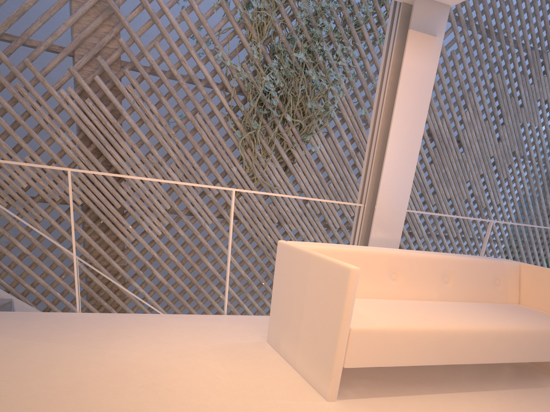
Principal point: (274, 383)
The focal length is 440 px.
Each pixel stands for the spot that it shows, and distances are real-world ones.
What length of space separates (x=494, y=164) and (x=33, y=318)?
4.20 m

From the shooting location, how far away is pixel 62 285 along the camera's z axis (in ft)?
9.21

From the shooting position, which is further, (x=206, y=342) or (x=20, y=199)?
(x=20, y=199)

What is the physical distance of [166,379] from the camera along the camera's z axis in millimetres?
1179

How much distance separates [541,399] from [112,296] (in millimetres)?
2579

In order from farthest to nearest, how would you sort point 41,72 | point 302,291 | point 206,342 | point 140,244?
point 140,244, point 41,72, point 206,342, point 302,291

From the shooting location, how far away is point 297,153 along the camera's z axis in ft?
10.3

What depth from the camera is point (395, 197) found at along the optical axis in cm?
179

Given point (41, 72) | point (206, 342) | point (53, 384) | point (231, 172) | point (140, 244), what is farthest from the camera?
point (140, 244)

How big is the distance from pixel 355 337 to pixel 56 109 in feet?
8.05

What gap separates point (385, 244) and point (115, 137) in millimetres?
1825

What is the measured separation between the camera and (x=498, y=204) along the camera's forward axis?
14.1 ft

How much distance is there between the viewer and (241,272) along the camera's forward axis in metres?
3.31

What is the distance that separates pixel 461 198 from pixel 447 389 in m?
3.32

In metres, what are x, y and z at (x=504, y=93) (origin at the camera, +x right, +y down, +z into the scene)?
(1.93, -2.45, 3.72)

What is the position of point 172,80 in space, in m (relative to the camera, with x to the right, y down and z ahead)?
(-0.89, -2.65, 3.86)

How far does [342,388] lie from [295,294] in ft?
1.04

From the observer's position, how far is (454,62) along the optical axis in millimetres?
3413

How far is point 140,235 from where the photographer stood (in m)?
2.95

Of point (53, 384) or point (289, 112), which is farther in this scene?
point (289, 112)

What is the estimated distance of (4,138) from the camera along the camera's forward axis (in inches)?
96.1

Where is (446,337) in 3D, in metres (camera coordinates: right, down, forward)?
(0.47, -0.13, 1.21)
